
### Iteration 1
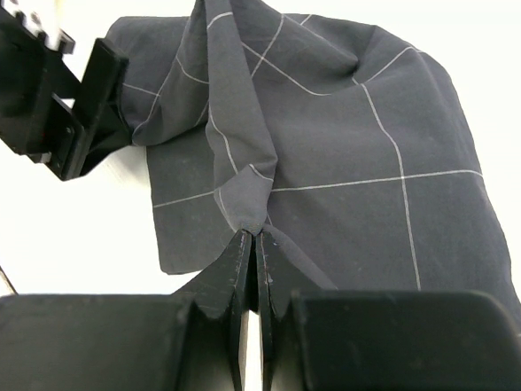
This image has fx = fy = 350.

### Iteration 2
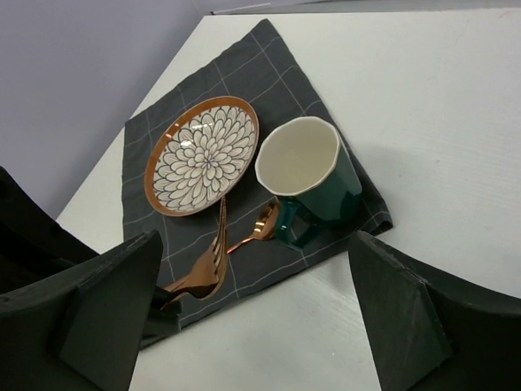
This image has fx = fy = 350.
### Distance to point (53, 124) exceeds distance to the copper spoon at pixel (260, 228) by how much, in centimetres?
26.6 centimetres

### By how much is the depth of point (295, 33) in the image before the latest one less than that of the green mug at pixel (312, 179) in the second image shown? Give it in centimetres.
8.7 centimetres

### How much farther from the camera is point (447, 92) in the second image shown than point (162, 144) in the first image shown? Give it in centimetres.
9.1 centimetres

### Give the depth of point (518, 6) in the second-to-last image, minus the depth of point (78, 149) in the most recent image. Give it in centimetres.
-46.1 centimetres

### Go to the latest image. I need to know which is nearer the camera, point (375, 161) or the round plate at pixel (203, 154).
point (375, 161)

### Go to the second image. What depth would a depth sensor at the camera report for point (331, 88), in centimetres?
48.5 centimetres

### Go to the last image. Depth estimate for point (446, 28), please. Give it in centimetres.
43.4 centimetres

